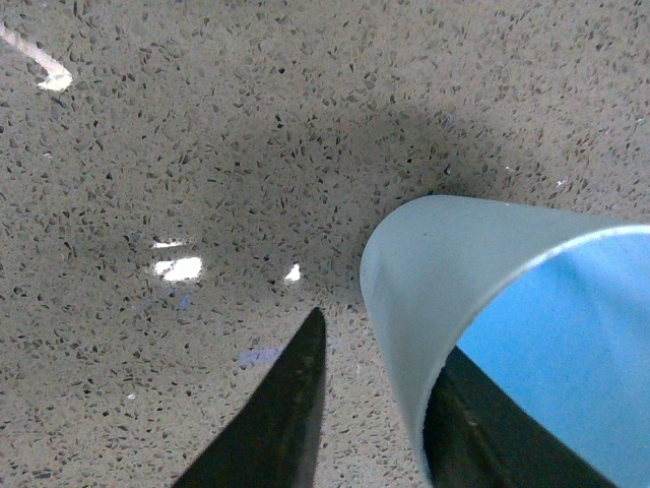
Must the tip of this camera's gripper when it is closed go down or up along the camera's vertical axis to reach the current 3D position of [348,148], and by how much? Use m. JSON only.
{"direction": "up", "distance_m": 0.055}

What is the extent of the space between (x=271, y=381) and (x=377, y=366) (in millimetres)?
106

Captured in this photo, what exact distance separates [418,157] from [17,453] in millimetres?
185

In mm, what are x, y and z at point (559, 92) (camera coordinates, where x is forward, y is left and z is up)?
(158, -92, 62)

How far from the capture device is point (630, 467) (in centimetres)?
9.8

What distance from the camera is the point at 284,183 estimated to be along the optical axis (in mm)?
146

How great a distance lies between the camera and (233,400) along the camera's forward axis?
0.162 m

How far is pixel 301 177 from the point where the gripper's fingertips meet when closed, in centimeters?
6.6

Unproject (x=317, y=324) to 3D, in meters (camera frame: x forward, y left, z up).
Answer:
(0.092, 0.002, -0.017)

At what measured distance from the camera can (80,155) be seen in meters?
0.131

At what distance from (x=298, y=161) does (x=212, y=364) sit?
84mm

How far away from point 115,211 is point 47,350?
5.6cm

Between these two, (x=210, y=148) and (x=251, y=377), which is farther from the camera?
(x=251, y=377)

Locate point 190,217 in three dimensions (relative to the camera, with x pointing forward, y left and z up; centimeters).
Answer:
(14.2, 4.7, 1.2)

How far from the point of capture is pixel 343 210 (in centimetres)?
15.2

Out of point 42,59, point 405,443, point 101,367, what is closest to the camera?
point 42,59

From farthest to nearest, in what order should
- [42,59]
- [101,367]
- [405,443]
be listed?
[405,443]
[101,367]
[42,59]

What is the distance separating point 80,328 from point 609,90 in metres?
0.223

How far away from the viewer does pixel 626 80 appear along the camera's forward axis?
16.3cm

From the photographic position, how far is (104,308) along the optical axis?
0.143 metres

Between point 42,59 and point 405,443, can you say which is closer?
point 42,59

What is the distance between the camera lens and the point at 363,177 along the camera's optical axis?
0.495ft

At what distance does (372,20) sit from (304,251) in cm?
8.5

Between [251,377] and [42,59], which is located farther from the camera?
[251,377]

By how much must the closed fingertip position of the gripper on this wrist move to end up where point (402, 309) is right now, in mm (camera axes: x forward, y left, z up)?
(-3, -9, 4)

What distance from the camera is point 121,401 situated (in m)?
0.152

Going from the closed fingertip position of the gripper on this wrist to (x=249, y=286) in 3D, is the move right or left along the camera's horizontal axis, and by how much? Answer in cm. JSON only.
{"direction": "left", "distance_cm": 3.8}
